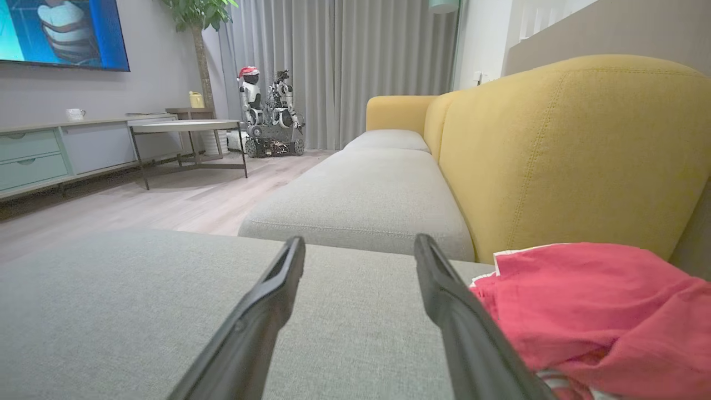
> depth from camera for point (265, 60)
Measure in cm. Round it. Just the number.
348
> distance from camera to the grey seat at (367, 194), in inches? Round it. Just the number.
28
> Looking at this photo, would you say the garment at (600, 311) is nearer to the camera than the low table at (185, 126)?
yes
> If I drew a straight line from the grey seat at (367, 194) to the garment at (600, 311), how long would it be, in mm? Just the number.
556
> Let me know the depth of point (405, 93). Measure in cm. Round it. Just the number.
337
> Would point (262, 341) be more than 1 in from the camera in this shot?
yes
